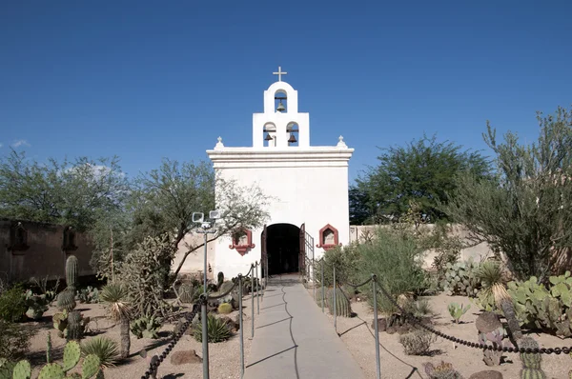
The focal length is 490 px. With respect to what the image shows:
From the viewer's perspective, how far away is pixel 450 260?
62.6 feet

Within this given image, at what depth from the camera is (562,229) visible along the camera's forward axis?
1192 cm

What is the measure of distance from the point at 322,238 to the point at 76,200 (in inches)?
490

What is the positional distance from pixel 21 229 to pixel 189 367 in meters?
11.6

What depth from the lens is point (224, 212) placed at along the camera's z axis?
19.0 meters

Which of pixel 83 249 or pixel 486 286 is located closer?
pixel 486 286

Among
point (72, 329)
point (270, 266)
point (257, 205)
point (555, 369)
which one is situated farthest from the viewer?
point (270, 266)

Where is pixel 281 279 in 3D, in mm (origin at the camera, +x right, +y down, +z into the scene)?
(-204, 4292, 23219)

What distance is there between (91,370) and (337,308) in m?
8.32

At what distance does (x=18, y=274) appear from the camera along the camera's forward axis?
16719mm

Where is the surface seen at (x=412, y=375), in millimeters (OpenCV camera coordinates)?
(1898, 2801, 7324)

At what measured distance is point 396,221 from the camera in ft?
84.7

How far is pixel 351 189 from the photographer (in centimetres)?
3419

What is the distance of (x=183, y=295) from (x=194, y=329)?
5527mm

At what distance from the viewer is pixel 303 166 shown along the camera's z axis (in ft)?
73.3

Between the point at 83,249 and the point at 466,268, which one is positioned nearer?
the point at 466,268

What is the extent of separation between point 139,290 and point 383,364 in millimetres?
6246

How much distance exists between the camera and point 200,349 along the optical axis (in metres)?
9.85

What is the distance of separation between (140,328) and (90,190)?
651 inches

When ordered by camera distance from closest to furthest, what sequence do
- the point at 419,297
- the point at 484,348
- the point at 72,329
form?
the point at 484,348, the point at 72,329, the point at 419,297

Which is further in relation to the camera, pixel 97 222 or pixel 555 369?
pixel 97 222

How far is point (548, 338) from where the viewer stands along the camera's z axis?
9.21m

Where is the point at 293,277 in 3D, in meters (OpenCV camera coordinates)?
(0.36, 4.39, 24.25)
